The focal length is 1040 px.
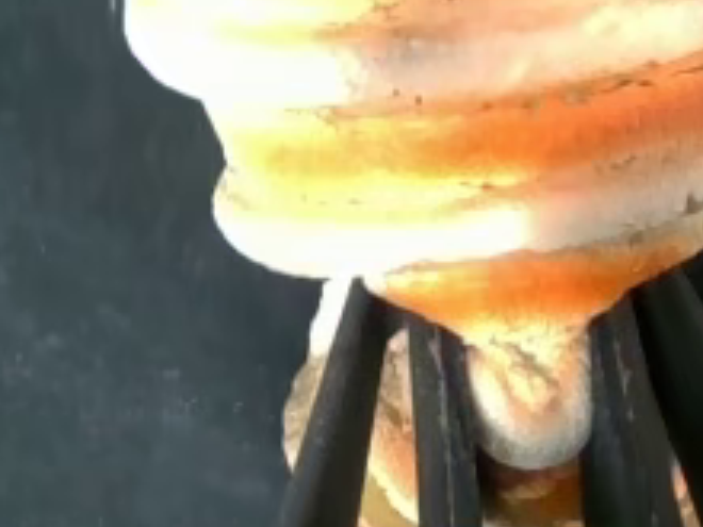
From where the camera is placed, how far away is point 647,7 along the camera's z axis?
3.24 inches

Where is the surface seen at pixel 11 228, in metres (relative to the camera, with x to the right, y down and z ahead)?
(-0.046, -0.005, 0.145)

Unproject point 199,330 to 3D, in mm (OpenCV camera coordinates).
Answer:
(-22, 10, 153)

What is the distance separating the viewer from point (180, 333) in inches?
6.02

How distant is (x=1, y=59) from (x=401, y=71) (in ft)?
0.214

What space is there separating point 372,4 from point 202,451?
102 mm

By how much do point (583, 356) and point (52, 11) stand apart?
0.074m

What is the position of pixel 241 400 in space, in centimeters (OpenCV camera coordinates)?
(-1.7, 2.1, 16.0)

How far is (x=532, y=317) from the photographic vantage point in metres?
0.097

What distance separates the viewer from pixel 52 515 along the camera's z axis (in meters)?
0.181

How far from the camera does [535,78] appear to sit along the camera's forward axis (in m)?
0.084

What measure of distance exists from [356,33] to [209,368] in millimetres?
83

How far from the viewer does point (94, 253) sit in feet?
0.478

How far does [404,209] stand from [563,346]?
2.1 centimetres

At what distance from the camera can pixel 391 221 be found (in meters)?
0.093

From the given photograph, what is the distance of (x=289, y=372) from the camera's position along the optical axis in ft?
0.510

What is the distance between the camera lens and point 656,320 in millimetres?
100

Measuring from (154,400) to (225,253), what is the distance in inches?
1.25
